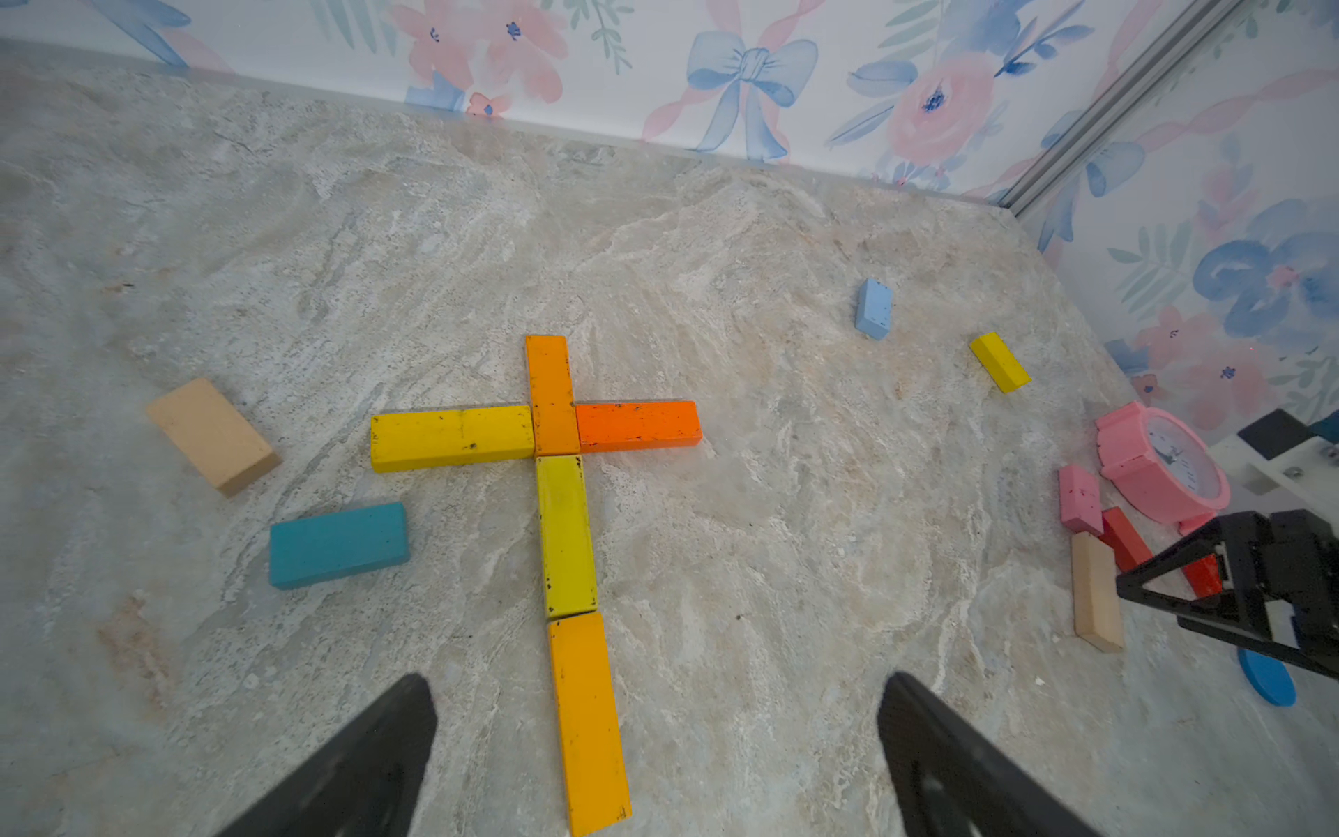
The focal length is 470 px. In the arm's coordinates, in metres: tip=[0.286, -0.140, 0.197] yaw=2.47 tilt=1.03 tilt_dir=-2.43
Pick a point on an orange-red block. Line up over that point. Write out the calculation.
Orange-red block: at (636, 425)
Where the gripper would land: (562, 710)
Error right in the picture ≈ 0.033 m
Error up in the picture ≈ 0.158 m
Picture right, in the arm's axes = (cos(yaw), sin(yaw)) = (cos(2.47), sin(2.47)) = (-0.783, 0.622)
Picture up, in the arm's axes = (-sin(yaw), cos(yaw)) = (-0.622, -0.783)
Move = error right × picture right + error up × picture up = 0.033 × (-0.783, 0.622) + 0.158 × (-0.622, -0.783) = (-0.124, -0.103) m
New position = tip + move = (0.286, -0.140) + (-0.124, -0.103) = (0.162, -0.243) m
Length of the move = √((-0.124)² + (-0.103)²) = 0.161 m
Lined up before moving (within 0.02 m)? 0.161 ≥ 0.02, so no
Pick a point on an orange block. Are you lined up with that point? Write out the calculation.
Orange block: at (551, 396)
Where the gripper would land: (562, 710)
Error right in the picture ≈ -0.026 m
Error up in the picture ≈ 0.169 m
Picture right, in the arm's axes = (cos(yaw), sin(yaw)) = (cos(2.47), sin(2.47)) = (-0.783, 0.622)
Picture up, in the arm's axes = (-sin(yaw), cos(yaw)) = (-0.622, -0.783)
Move = error right × picture right + error up × picture up = -0.026 × (-0.783, 0.622) + 0.169 × (-0.622, -0.783) = (-0.085, -0.148) m
New position = tip + move = (0.286, -0.140) + (-0.085, -0.148) = (0.201, -0.288) m
Length of the move = √((-0.085)² + (-0.148)²) = 0.171 m
Lined up (within 0.02 m)? 0.171 ≥ 0.02, so no
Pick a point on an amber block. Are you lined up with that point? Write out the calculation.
Amber block: at (588, 720)
Where the gripper would land: (562, 710)
Error right in the picture ≈ 0.013 m
Error up in the picture ≈ -0.005 m
Picture right, in the arm's axes = (cos(yaw), sin(yaw)) = (cos(2.47), sin(2.47)) = (-0.783, 0.622)
Picture up, in the arm's axes = (-sin(yaw), cos(yaw)) = (-0.622, -0.783)
Move = error right × picture right + error up × picture up = 0.013 × (-0.783, 0.622) + (-0.005) × (-0.622, -0.783) = (-0.007, 0.012) m
New position = tip + move = (0.286, -0.140) + (-0.007, 0.012) = (0.279, -0.128) m
Length of the move = √((-0.007)² + 0.012²) = 0.014 m
Lined up (within 0.02 m)? 0.014 < 0.02, so yes
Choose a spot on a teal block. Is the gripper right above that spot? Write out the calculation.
Teal block: at (337, 543)
Where the gripper would land: (562, 710)
Error right in the picture ≈ -0.121 m
Error up in the picture ≈ 0.069 m
Picture right, in the arm's axes = (cos(yaw), sin(yaw)) = (cos(2.47), sin(2.47)) = (-0.783, 0.622)
Picture up, in the arm's axes = (-sin(yaw), cos(yaw)) = (-0.622, -0.783)
Move = error right × picture right + error up × picture up = -0.121 × (-0.783, 0.622) + 0.069 × (-0.622, -0.783) = (0.052, -0.129) m
New position = tip + move = (0.286, -0.140) + (0.052, -0.129) = (0.338, -0.269) m
Length of the move = √(0.052² + (-0.129)²) = 0.139 m
Lined up (within 0.02 m)? 0.139 ≥ 0.02, so no
